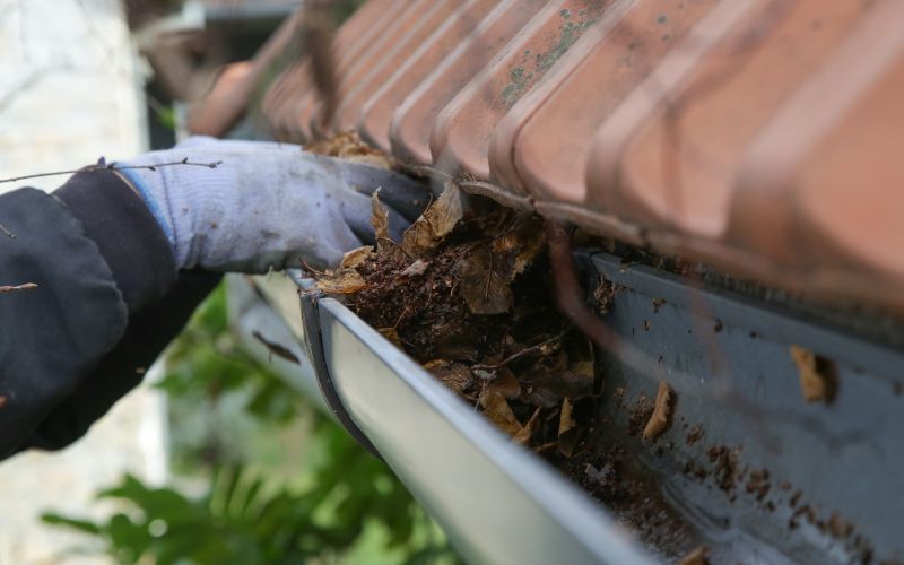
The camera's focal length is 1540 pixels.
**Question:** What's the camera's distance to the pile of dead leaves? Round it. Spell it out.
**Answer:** Eighty-nine centimetres

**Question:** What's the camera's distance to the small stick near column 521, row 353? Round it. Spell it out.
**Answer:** Eighty-five centimetres

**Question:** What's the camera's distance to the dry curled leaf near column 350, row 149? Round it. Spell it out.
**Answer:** One hundred fourteen centimetres

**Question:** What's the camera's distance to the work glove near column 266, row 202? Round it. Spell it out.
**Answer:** One hundred seven centimetres

